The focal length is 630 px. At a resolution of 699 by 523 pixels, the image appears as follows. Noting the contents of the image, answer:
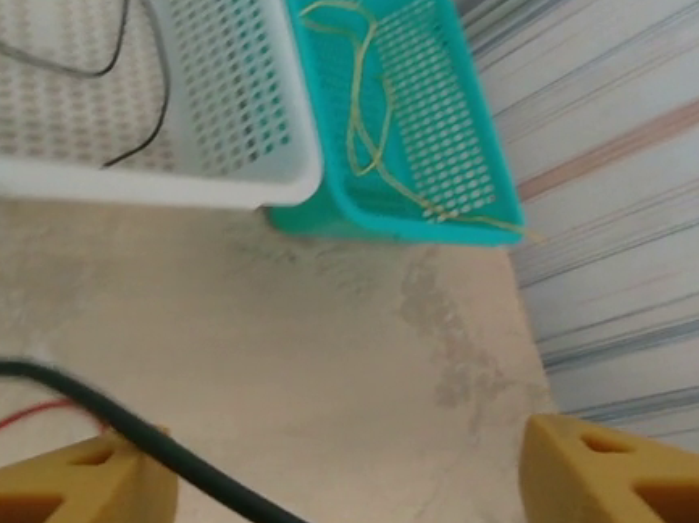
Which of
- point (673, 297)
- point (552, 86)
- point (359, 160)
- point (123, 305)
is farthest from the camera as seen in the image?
point (552, 86)

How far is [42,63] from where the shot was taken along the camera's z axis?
1.320 feet

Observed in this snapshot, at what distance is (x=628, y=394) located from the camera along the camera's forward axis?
2.482ft

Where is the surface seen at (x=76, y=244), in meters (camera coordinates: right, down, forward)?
(-0.171, -0.011, 0.391)

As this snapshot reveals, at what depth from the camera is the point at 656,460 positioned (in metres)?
0.077

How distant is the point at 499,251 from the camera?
0.774m

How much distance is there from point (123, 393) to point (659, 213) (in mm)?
627

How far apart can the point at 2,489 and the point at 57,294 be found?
32.7cm

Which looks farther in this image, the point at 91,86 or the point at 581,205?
the point at 581,205

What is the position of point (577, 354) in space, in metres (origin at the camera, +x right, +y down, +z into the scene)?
(0.284, 0.115, 0.798)

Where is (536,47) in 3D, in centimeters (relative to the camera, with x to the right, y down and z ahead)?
(25.6, -29.2, 84.3)

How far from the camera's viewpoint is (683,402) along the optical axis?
717mm

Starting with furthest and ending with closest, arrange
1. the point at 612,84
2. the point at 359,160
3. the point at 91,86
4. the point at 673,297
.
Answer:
the point at 612,84
the point at 673,297
the point at 359,160
the point at 91,86

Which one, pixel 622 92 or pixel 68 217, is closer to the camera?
pixel 68 217

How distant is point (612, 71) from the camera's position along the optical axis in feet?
2.541

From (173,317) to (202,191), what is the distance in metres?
0.120

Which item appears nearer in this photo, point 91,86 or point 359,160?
point 91,86

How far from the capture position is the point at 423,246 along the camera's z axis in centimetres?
66.2

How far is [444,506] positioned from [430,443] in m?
0.052

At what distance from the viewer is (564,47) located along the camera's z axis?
2.679ft

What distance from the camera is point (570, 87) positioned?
0.811 meters

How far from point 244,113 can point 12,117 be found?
0.151m

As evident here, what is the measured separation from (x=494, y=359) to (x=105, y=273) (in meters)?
0.434
